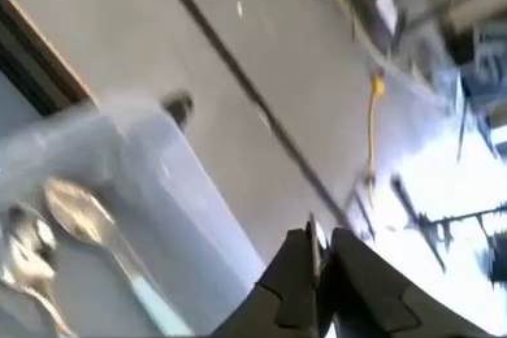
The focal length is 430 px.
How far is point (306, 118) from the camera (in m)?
2.02
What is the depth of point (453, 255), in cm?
271.5
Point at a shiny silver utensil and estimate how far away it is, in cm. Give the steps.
Pixel: (79, 213)
Endpoints: (48, 180), (189, 327)
Apparent size = sqrt((189 - 48)^2 + (327 - 180)^2) = 204 px
True size: about 12.2 cm
Depth = focal length * true size / apparent size = 430 * 12.2 / 204 = 25.7 cm
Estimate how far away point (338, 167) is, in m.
2.12
